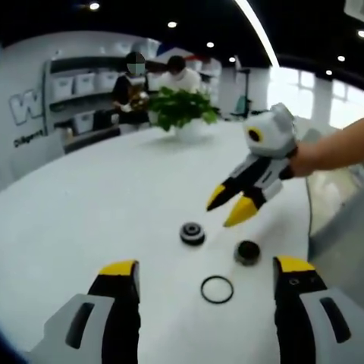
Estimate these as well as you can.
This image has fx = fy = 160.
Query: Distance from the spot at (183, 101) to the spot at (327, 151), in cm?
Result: 65.2cm
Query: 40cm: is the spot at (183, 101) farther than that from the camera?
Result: yes
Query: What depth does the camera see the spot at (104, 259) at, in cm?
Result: 22.6cm
